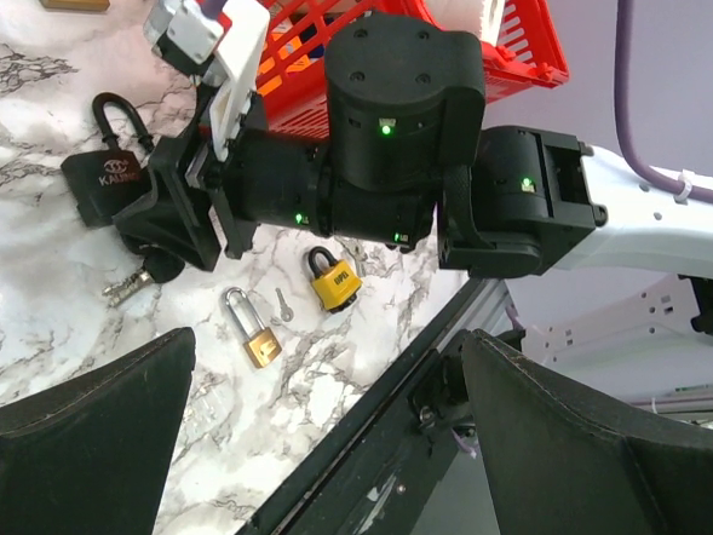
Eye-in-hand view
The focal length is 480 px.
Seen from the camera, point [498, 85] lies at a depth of 534mm.
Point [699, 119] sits 643mm from the camera.
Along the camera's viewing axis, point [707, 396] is 761mm out.
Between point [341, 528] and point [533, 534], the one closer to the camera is point [533, 534].
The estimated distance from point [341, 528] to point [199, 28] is 431mm.
